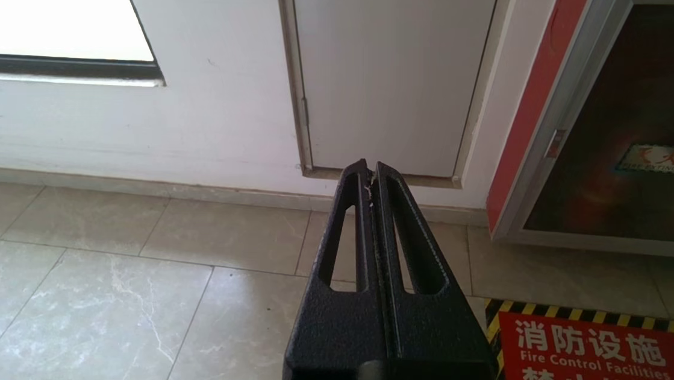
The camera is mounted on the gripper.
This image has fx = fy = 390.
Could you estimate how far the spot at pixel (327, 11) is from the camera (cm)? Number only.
98.5
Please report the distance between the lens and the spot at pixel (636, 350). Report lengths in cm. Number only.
111.8
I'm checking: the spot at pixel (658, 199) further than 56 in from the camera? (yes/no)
No
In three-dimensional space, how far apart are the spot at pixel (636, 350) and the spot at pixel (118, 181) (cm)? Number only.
187.6
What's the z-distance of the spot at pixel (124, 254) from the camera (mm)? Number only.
1404
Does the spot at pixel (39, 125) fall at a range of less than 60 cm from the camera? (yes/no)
No
